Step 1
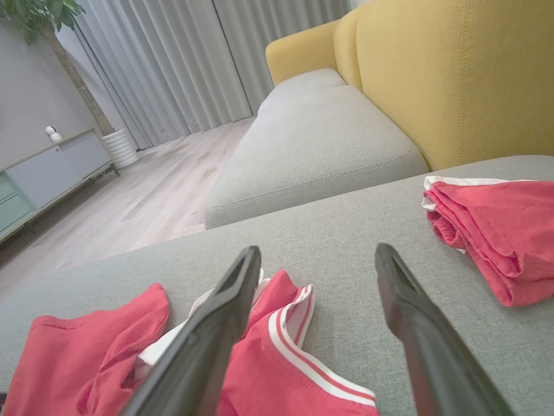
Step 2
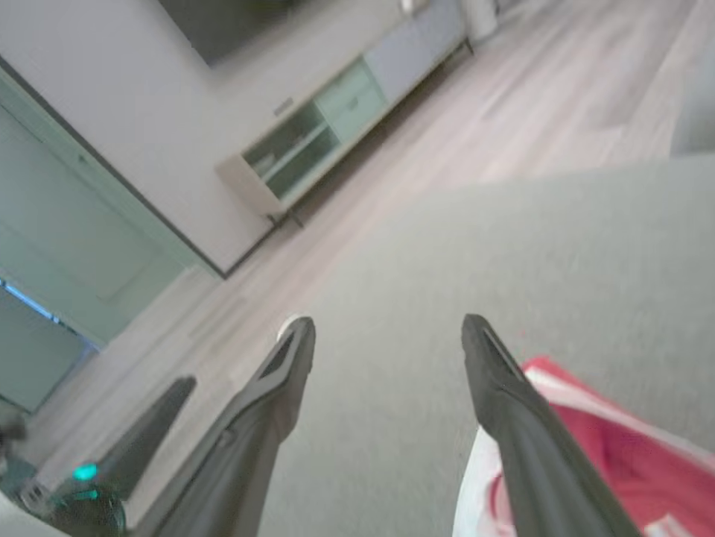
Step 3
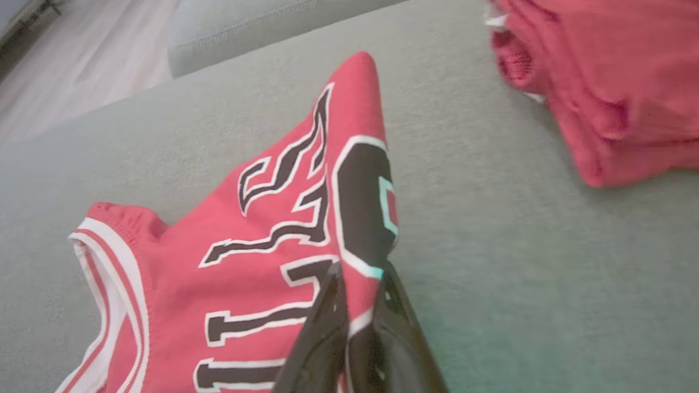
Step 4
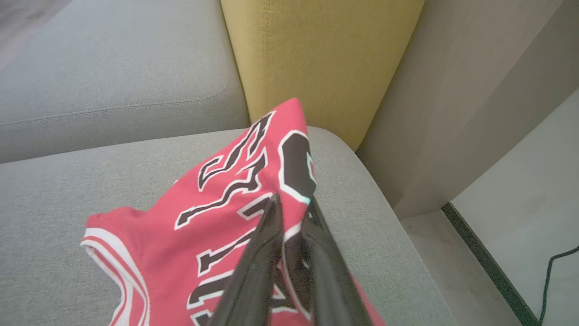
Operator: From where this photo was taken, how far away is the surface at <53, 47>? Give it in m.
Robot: Around 0.53 m.
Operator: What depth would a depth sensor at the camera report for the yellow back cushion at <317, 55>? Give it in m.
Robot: Around 0.38 m.
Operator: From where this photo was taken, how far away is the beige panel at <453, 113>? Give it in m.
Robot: Around 0.38 m.
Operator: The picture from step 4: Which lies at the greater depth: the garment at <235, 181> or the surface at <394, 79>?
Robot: The surface at <394, 79>.
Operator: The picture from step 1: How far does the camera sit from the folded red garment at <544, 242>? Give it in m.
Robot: Around 0.20 m.
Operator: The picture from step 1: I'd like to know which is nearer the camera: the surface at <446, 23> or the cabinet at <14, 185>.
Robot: The surface at <446, 23>.
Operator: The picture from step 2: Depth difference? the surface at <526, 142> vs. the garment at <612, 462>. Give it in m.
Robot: Around 1.18 m.
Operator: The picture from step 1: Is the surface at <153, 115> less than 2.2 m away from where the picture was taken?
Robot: No.
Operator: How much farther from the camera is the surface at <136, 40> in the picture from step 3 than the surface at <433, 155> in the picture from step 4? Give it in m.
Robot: 1.28 m.
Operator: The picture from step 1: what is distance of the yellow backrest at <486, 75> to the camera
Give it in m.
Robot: Around 0.46 m.
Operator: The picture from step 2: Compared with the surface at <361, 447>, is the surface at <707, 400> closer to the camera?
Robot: Yes.
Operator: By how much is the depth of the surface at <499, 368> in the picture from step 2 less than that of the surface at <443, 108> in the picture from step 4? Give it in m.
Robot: 0.32 m.
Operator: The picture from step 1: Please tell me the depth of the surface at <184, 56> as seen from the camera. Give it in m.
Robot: Around 3.64 m.
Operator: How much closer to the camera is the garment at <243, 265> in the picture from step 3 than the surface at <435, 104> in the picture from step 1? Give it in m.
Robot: 0.44 m.
